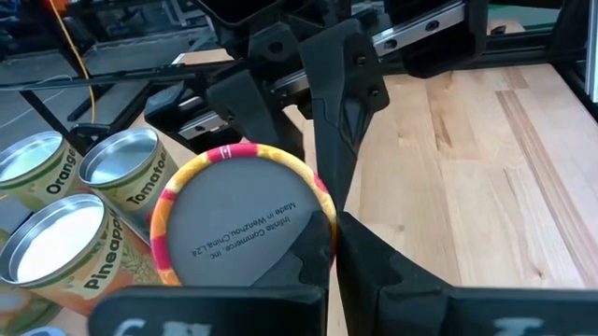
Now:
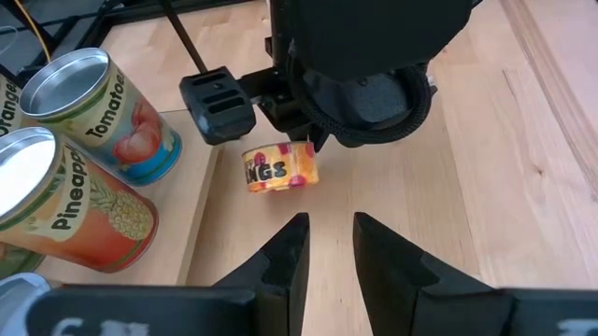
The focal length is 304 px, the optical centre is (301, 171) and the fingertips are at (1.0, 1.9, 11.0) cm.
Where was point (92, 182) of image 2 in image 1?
[124, 246]
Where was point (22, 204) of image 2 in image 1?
[67, 265]
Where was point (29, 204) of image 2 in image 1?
[72, 265]
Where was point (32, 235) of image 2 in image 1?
[66, 292]
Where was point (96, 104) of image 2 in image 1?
[141, 177]
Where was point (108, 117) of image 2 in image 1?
[148, 187]
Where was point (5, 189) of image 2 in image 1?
[54, 247]
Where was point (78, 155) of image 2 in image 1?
[118, 221]
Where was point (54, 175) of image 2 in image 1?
[98, 240]
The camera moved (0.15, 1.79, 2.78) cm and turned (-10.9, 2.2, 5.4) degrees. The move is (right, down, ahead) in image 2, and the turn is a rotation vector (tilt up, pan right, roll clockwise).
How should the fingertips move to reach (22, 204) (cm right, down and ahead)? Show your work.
In image 1: (67, 265)
Lens distortion: small
Without the rotation = (67, 265) rotated by (10.9, -2.2, -5.4) degrees = (67, 228)
Parallax in x = 67 - 22 = 45 px
Pixels from centre = 67 - 301 = -234 px
Depth = (focal length * move right - pixels from centre * move ahead) / parallax = (304 * 0.15 - (-234) * 2.78) / 45 = (45.6 - (-650.52)) / 45 = 696.12 / 45 = 15.5 cm
Right of the camera ~ -14.4 cm
Down from the camera ~ 1.8 cm
From the fingertips = (right, down, depth) - fingertips = (-14.4, 1.8, 15.5) - (1.0, 1.9, 11.0) = (-15.4, -0.1, 4.5) cm
Between the fingers? no
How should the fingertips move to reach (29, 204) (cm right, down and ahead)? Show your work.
In image 1: (72, 265)
Lens distortion: small
Without the rotation = (72, 265) rotated by (10.9, -2.2, -5.4) degrees = (72, 227)
Parallax in x = 72 - 29 = 43 px
Pixels from centre = 72 - 301 = -229 px
Depth = (focal length * move right - pixels from centre * move ahead) / parallax = (304 * 0.15 - (-229) * 2.78) / 43 = (45.6 - (-636.62)) / 43 = 682.22 / 43 = 15.9 cm
Right of the camera ~ -14.5 cm
Down from the camera ~ 1.8 cm
From the fingertips = (right, down, depth) - fingertips = (-14.5, 1.8, 15.9) - (1.0, 1.9, 11.0) = (-15.5, -0.1, 4.9) cm
Between the fingers? no
